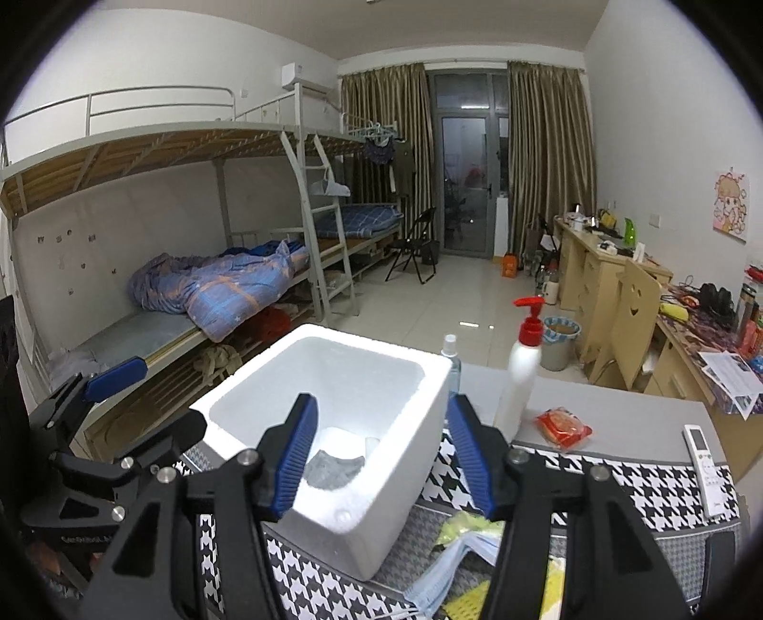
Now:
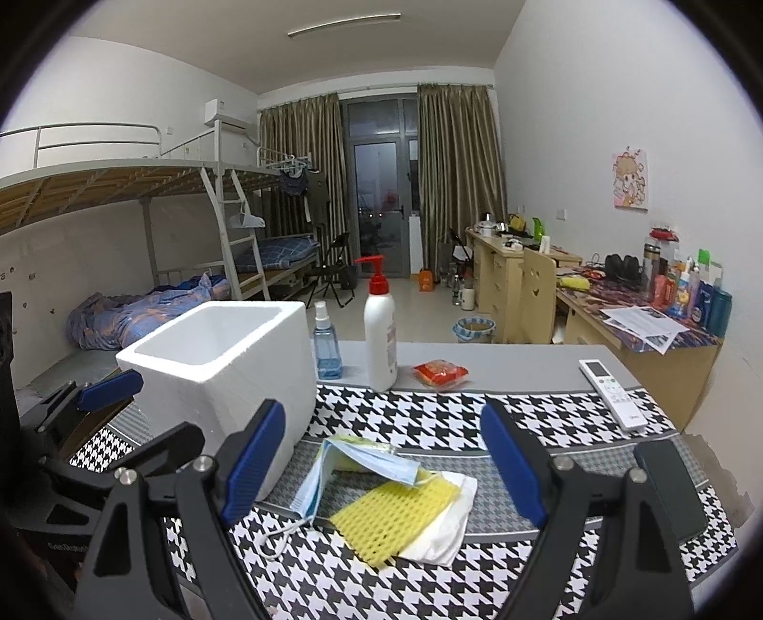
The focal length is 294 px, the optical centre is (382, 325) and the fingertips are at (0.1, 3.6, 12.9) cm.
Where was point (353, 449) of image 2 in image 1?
[482, 542]
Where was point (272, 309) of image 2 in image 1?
[406, 364]
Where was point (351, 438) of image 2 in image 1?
[473, 514]
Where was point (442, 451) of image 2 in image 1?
[560, 530]
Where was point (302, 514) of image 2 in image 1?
[418, 606]
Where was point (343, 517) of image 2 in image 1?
[458, 605]
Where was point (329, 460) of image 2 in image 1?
[459, 558]
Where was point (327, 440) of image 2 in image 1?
[460, 535]
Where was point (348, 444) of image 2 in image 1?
[480, 535]
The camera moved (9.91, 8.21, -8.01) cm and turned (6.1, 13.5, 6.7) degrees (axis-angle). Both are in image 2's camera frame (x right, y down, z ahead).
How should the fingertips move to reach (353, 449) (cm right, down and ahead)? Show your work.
Same point in image 1: (482, 542)
Lens distortion: too large to triangulate
Depth ≈ 26.7 cm
Right of the camera ≈ -2.8 cm
Down from the camera ≈ 12.1 cm
Offset = (right, down, depth) - fingertips = (-2.8, 12.1, 26.7) - (0.1, 3.6, 12.9) = (-2.9, 8.5, 13.8) cm
Between the fingers? no
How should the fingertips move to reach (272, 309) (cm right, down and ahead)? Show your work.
Same point in image 1: (406, 364)
Lens distortion: small
Without the rotation = (406, 364) rotated by (-6.1, -13.5, -6.7) degrees = (343, 398)
Disparity in y = 398 - 309 = 89 px
Pixels from centre = 398 - 325 = 73 px
Depth = (focal length · move down - pixels from centre · move ahead) / disparity = (294 · 8.21 - 73 · (-8.01)) / 89 = (2413.74 - (-584.73)) / 89 = 2998.47 / 89 = 33.7 cm
Right of the camera ≈ -13.3 cm
Down from the camera ≈ -2.0 cm
Offset = (right, down, depth) - fingertips = (-13.3, -2.0, 33.7) - (0.1, 3.6, 12.9) = (-13.4, -5.6, 20.8) cm
Between the fingers? no
